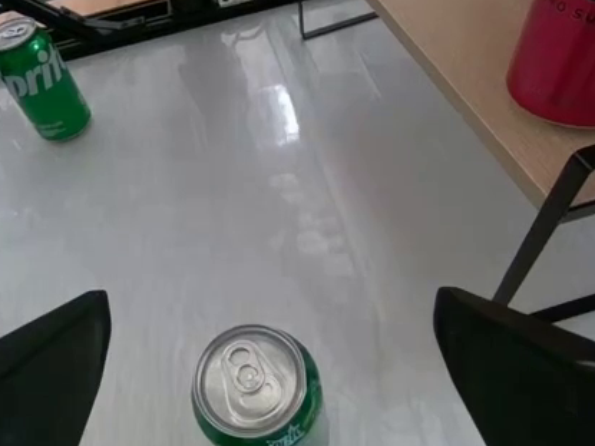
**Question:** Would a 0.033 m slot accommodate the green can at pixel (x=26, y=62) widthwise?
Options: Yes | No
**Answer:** No

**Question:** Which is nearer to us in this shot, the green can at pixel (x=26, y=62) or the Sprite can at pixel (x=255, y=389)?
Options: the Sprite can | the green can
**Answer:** the Sprite can

